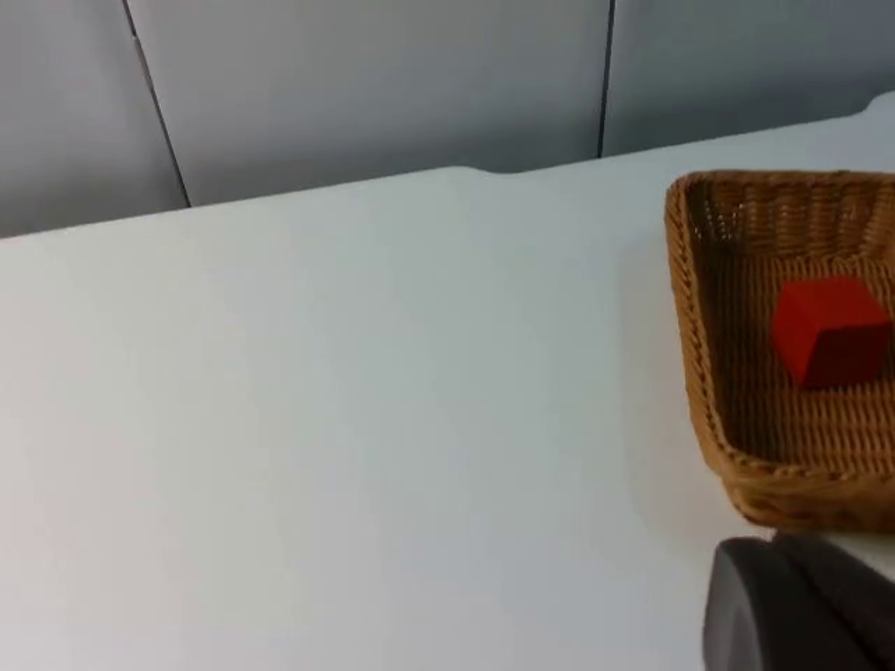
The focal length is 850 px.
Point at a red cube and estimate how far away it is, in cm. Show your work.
Location: (831, 332)
Opposite edges: (826, 279), (837, 384)
Span in pixels = √((837 − 826)² + (384 − 279)²) = 106 px
Physical span ≈ 6.9 cm
Distance = focal length × physical span / span in pixels = 850 × 6.9 / 106 = 55.3 cm
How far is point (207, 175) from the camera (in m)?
0.793
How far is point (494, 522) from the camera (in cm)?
50.2
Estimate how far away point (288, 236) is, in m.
0.726
